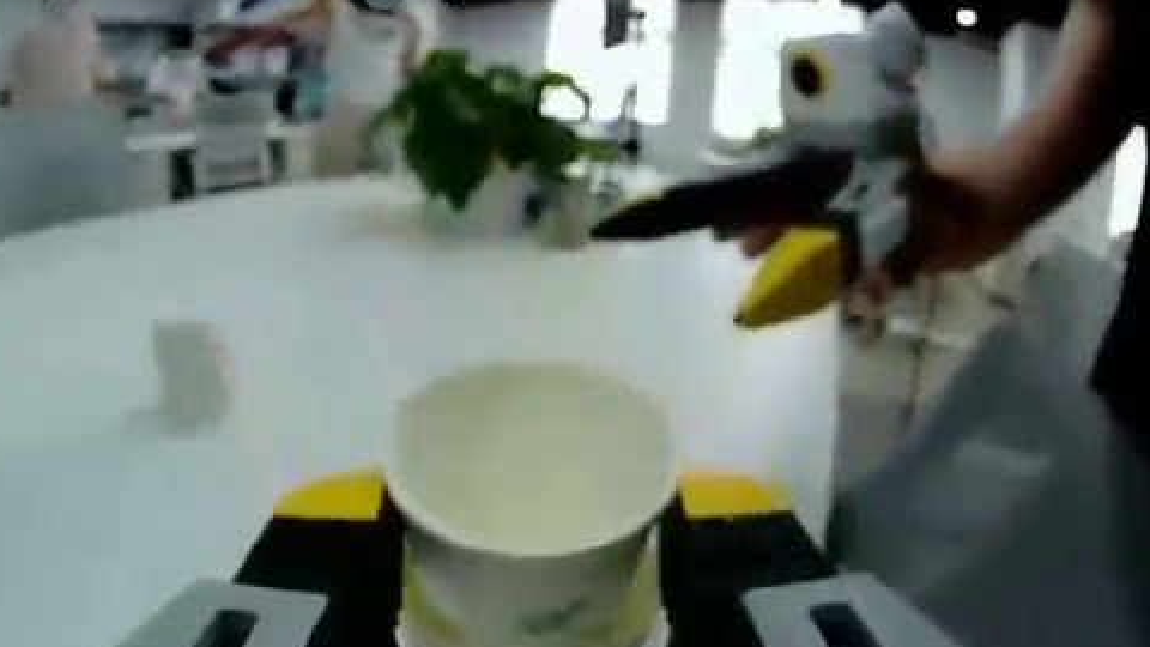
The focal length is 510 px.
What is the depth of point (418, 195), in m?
1.132
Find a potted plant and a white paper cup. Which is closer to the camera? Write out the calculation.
Potted plant: at (482, 147), depth: about 75.1 cm
White paper cup: at (509, 559), depth: about 7.3 cm
Comparison: 7.3 < 75.1
Closer: white paper cup
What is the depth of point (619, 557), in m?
0.078
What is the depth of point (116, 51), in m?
3.417
